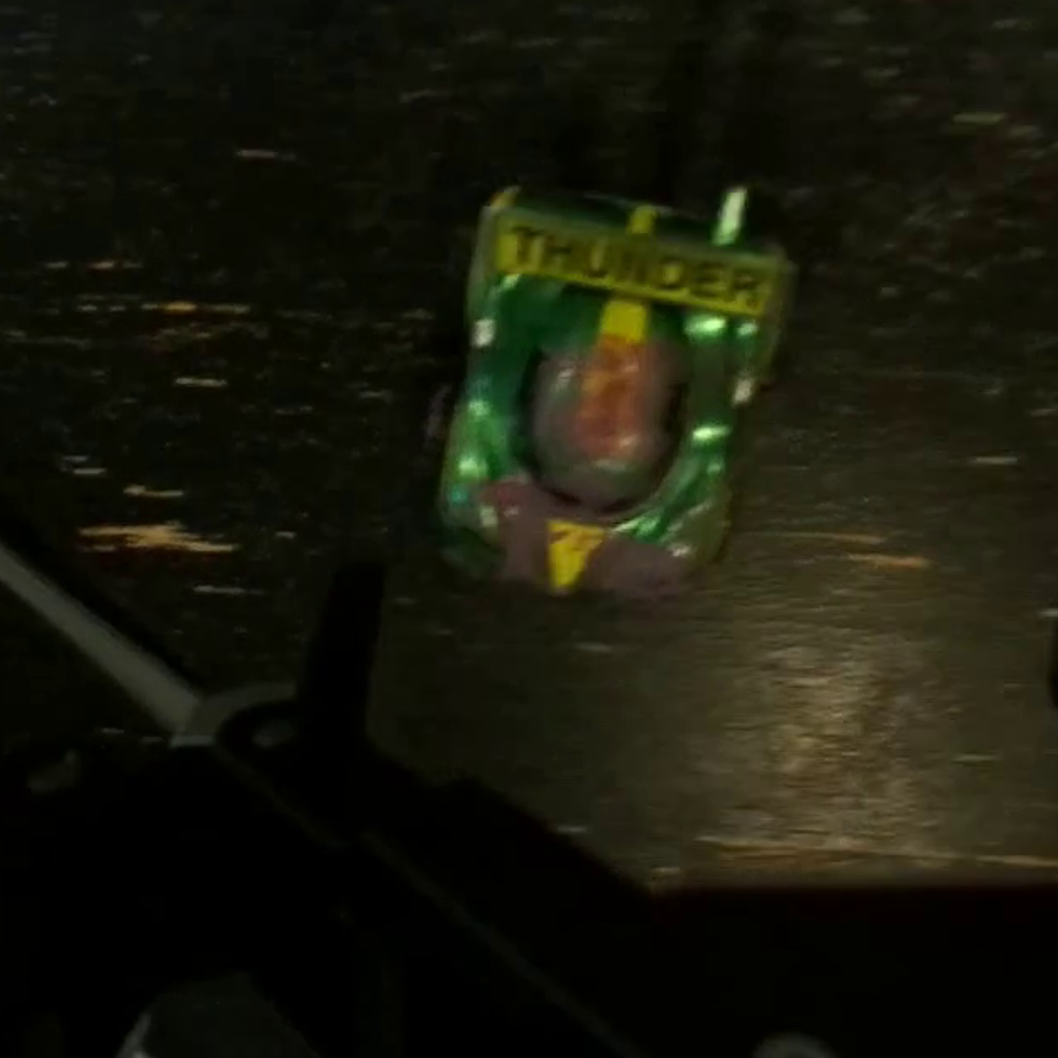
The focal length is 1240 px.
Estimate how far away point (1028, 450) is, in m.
0.25
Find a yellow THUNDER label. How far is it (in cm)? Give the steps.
Location: (636, 266)
Endpoints: (495, 244), (773, 289)
Size in the image = √((773 − 495)² + (289 − 244)²) = 282 px
Real size ≈ 4.7 cm
Distance from the camera = focal length × real size / size in the image = 1240 × 4.7 / 282 = 20.7 cm
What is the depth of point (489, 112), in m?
0.24
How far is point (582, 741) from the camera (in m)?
0.27
